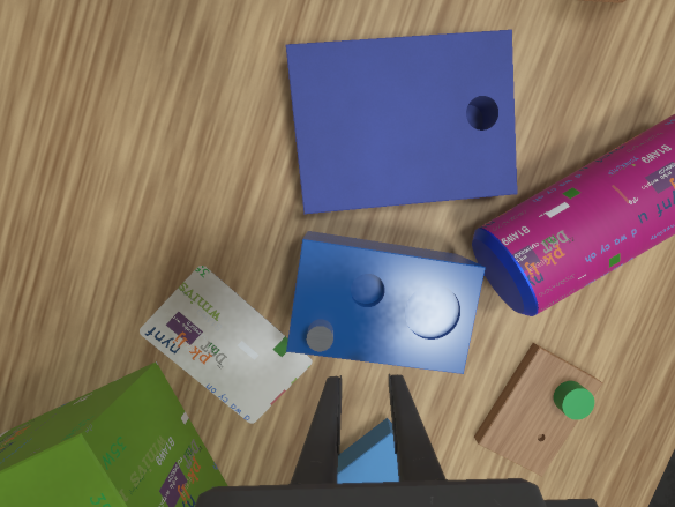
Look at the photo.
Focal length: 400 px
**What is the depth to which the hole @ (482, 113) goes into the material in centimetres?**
2

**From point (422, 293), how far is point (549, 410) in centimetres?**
13

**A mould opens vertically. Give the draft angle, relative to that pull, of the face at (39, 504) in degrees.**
90

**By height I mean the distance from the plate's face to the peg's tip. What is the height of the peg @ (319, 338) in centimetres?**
1

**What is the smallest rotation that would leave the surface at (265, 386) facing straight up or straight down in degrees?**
0

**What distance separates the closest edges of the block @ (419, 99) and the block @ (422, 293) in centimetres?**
1

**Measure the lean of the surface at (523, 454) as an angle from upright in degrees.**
90

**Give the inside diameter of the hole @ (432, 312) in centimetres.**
3

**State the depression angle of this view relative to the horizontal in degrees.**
81

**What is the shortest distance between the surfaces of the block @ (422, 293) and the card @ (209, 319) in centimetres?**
1

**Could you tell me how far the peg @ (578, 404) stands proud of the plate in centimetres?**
1

